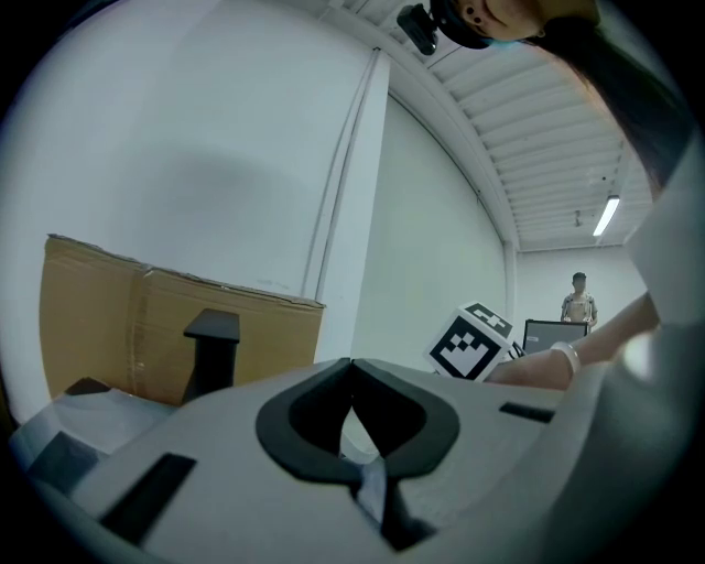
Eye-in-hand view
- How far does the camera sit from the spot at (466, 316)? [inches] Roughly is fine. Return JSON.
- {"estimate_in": 6}
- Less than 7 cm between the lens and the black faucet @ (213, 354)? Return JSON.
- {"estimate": false}
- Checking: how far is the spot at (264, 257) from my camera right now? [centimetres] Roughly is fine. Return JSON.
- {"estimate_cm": 29}
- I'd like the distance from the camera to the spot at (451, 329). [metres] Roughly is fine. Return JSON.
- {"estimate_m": 0.15}
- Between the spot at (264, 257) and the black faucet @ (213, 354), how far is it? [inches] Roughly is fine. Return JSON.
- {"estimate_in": 8}
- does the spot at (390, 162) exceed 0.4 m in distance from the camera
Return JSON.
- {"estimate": true}
